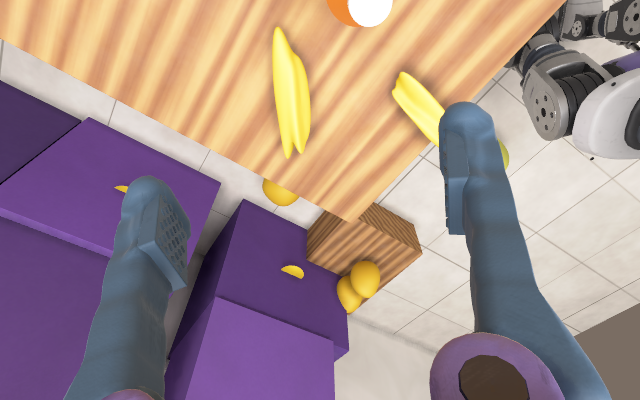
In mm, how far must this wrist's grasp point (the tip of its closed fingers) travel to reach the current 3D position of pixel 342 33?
456

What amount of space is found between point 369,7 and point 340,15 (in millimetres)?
81

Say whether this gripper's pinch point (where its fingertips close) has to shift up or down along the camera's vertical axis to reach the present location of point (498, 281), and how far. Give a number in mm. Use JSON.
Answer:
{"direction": "down", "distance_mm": 27}

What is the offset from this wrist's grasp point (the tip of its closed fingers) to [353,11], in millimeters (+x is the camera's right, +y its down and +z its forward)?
(32, -136, 138)

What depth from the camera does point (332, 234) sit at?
161.9 cm

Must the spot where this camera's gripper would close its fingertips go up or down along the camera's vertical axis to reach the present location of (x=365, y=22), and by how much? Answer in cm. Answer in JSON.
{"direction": "up", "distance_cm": 13.0}

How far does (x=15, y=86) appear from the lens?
1.432 metres

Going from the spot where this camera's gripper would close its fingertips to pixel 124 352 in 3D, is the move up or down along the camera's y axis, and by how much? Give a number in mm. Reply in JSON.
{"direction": "down", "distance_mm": 45}

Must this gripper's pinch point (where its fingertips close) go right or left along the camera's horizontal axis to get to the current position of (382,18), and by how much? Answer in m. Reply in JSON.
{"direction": "right", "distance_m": 0.056}

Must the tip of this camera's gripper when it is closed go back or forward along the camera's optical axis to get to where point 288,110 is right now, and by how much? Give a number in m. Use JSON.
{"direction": "forward", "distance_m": 0.416}

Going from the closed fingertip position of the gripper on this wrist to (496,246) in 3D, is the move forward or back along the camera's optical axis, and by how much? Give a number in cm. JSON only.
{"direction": "back", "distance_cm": 6.1}

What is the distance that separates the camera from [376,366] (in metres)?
2.194

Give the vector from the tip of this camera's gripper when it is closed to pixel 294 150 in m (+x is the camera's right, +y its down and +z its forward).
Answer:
(-0.041, -0.080, 0.507)

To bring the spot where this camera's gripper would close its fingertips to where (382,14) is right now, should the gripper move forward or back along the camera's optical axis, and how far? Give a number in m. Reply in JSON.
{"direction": "forward", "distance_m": 0.139}

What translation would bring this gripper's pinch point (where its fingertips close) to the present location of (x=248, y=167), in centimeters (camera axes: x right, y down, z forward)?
(-13.0, -5.1, 52.9)

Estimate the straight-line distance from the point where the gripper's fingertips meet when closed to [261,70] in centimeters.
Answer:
47.1

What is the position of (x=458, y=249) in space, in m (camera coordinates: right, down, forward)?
(0.785, 0.281, 1.982)

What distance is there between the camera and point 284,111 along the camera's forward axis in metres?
0.557

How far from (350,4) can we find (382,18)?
0.028 m
